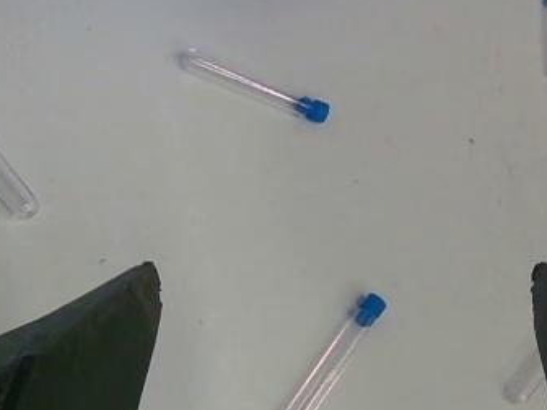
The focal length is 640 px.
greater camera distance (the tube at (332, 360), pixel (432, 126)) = pixel (432, 126)
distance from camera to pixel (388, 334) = 362mm
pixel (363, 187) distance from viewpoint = 383mm
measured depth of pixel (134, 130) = 337mm
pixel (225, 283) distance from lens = 333mm
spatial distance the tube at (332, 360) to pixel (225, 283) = 72mm
